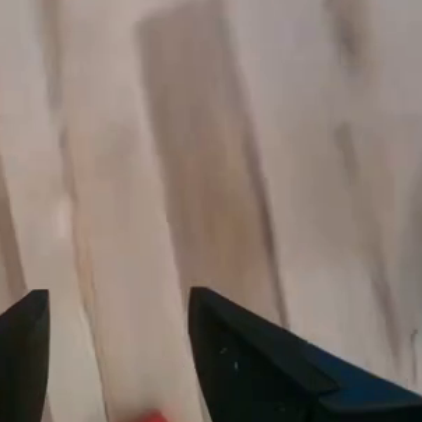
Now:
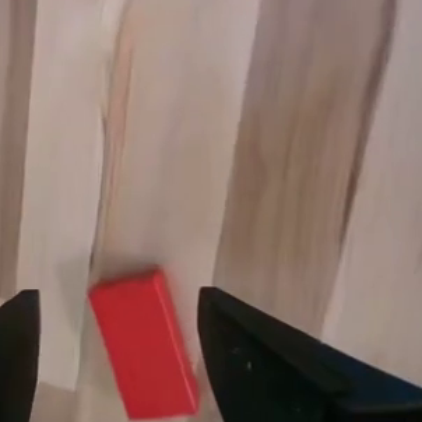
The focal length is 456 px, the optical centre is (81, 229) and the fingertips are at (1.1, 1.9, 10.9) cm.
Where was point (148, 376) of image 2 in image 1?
out of view
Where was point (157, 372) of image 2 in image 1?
out of view
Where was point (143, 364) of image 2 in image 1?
out of view
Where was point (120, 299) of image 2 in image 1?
out of view
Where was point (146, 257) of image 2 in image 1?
[146, 404]
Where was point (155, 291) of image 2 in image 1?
out of view
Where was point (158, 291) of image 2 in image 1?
out of view
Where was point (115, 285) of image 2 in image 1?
out of view
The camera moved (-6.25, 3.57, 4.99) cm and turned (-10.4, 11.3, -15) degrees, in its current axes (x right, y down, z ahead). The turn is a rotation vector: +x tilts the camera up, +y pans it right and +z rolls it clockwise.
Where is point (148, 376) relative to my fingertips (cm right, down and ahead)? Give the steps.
In image 1: out of view, so can't triangulate
Estimated depth ≈ 19.6 cm
Right of the camera = (x − centre x) × depth / focal length = (148 − 81) × 19.6 / 456 = 2.9 cm
Down from the camera = (y − centre y) × depth / focal length = (376 − 229) × 19.6 / 456 = 6.3 cm
Offset = (right, down, depth) − fingertips = (2.9, 6.3, 19.6) − (1.1, 1.9, 10.9) = (1.8, 4.4, 8.7) cm
Between the fingers? no
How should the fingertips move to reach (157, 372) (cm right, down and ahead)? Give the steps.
In image 1: out of view, so can't triangulate
Estimated depth ≈ 19.5 cm
Right of the camera = (x − centre x) × depth / focal length = (157 − 81) × 19.5 / 456 = 3.2 cm
Down from the camera = (y − centre y) × depth / focal length = (372 − 229) × 19.5 / 456 = 6.1 cm
Offset = (right, down, depth) − fingertips = (3.2, 6.1, 19.5) − (1.1, 1.9, 10.9) = (2.1, 4.2, 8.6) cm
Between the fingers? no
